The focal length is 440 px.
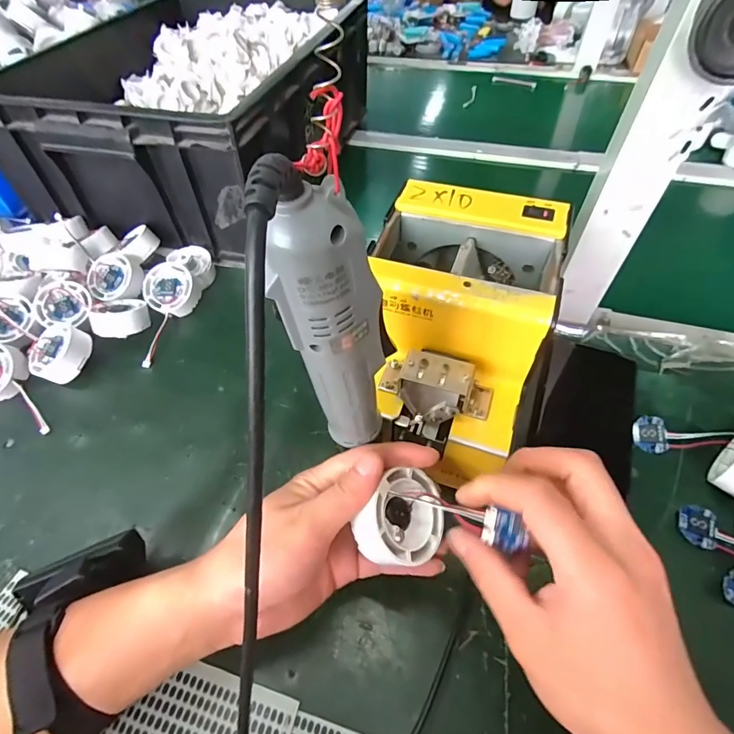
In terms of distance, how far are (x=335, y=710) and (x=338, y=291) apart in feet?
0.827

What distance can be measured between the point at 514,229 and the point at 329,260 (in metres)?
0.210

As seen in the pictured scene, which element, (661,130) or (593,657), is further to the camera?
(661,130)

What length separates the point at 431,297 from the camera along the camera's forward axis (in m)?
0.272

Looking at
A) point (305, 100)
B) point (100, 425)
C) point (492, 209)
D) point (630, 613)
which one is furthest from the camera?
point (305, 100)

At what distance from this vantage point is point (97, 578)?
0.874 feet

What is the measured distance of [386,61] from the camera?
2.996 ft

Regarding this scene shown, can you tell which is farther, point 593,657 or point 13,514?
point 13,514

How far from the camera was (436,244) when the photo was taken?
33.6 centimetres

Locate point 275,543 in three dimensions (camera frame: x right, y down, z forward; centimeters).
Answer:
(-4.8, 9.0, 22.4)

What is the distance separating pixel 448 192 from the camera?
1.083 feet

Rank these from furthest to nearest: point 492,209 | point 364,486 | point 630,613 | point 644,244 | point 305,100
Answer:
point 644,244 > point 305,100 > point 492,209 > point 364,486 > point 630,613

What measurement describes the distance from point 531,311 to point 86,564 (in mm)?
311

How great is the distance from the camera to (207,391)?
0.403 metres

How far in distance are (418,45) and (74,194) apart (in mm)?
799

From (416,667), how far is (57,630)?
0.204 metres

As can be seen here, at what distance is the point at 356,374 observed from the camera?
21.0cm

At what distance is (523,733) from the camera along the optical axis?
0.837 feet

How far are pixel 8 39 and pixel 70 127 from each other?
26.7cm

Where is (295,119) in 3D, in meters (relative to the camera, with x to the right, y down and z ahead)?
(-0.086, -0.297, 0.511)

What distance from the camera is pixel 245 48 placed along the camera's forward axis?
0.559m

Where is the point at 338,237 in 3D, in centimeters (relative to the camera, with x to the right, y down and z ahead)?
(-1.0, -4.4, 14.8)

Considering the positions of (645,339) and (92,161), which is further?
(92,161)
